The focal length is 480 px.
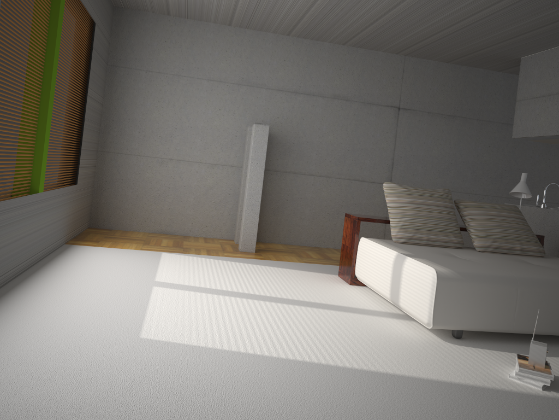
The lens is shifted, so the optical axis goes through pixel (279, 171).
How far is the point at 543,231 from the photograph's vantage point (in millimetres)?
6231

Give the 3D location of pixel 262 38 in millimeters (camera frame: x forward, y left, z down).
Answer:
(7228, 249, -1985)

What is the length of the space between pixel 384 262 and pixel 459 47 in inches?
157

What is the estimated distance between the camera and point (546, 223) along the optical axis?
6208 mm

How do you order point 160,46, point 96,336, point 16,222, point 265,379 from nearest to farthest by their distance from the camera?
point 265,379 < point 96,336 < point 16,222 < point 160,46

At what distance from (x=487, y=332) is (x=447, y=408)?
167cm

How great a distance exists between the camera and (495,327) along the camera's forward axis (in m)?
3.59

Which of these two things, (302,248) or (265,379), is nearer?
(265,379)

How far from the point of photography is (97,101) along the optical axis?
21.1 feet

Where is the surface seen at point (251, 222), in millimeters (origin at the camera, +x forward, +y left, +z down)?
(6298, 360, 671)

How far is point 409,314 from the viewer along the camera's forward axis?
12.6 feet

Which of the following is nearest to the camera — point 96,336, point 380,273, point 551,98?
point 96,336

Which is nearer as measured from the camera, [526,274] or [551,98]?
[526,274]

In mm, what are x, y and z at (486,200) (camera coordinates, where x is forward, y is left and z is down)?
(7992, -3431, 481)

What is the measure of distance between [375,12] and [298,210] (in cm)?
309

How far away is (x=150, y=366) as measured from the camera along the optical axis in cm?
254

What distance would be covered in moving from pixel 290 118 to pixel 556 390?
16.9 ft

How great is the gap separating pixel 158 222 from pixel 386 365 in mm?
4736

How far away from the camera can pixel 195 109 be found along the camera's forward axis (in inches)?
278

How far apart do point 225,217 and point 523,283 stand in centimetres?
443

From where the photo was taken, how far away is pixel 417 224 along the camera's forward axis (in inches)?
191

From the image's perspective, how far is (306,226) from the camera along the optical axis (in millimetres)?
7420
